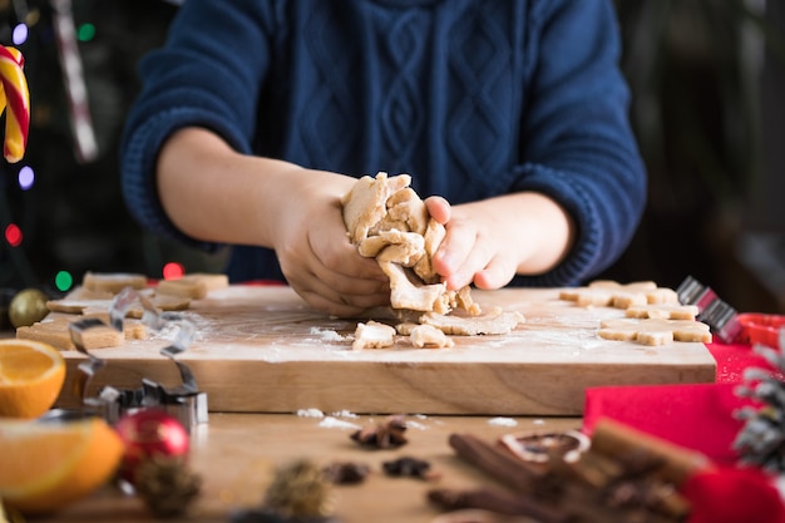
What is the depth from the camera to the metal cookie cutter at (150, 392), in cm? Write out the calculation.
Edge pixels: (122, 290), (121, 416)
Actual span parallel to the image plane ≈ 10.9 cm
Span in the image = sqrt((122 - 121)^2 + (416 - 290)^2) = 126 px
Focal length ≈ 990 px
Distance = focal length * actual span / span in the image = 990 * 10.9 / 126 = 85.6 cm
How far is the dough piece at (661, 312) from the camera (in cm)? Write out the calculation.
Edge pixels: (625, 311), (698, 313)
Actual span parallel to the image plane ≈ 8.4 cm
Span in the image = sqrt((698 - 625)^2 + (313 - 311)^2) = 73 px
Distance = focal length * actual span / span in the image = 990 * 8.4 / 73 = 113.9 cm
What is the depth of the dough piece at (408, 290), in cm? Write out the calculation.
Edge pixels: (379, 263), (445, 292)
Actual span parallel to the image plane ≈ 7.5 cm
Span in the image = sqrt((445 - 379)^2 + (292 - 263)^2) = 72 px
Distance = focal length * actual span / span in the image = 990 * 7.5 / 72 = 103.1 cm
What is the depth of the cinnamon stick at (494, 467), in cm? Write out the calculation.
Edge pixels: (448, 437), (535, 486)
Actual span parallel to the image plane ≈ 7.2 cm
Span in the image = sqrt((535 - 448)^2 + (486 - 437)^2) = 100 px
Distance = focal length * actual span / span in the image = 990 * 7.2 / 100 = 71.3 cm
